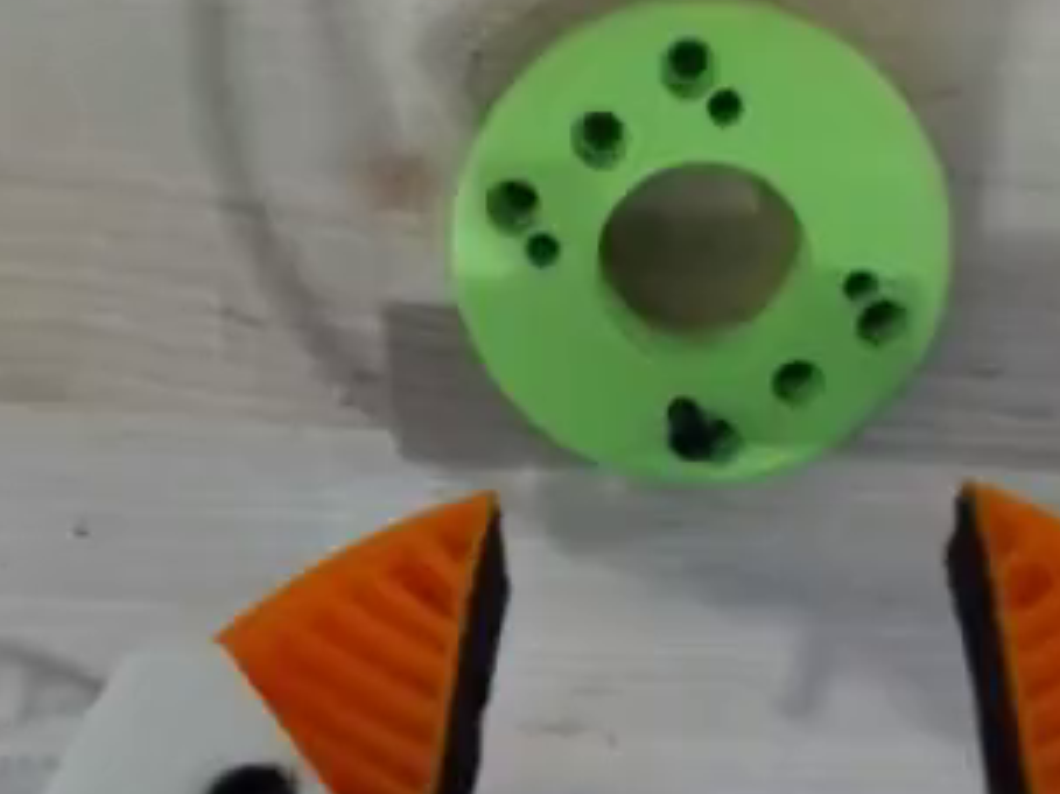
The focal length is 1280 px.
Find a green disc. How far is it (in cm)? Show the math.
Position in the image: (694, 82)
Edges: (527, 415), (873, 69)
Apparent size = sqrt((873 - 527)^2 + (415 - 69)^2) = 489 px
True size ≈ 8.8 cm
Depth = focal length * true size / apparent size = 1280 * 8.8 / 489 = 23.0 cm
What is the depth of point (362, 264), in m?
0.25
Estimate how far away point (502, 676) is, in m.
0.29
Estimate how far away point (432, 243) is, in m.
0.25
